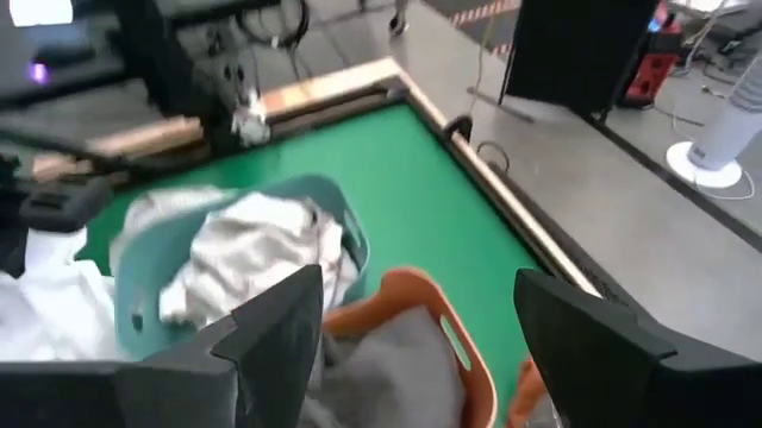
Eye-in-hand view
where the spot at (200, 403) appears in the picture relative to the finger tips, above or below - below
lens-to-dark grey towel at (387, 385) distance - 34.5 centimetres
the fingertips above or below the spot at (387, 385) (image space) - above
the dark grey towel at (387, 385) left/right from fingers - 1.0 centimetres to the left
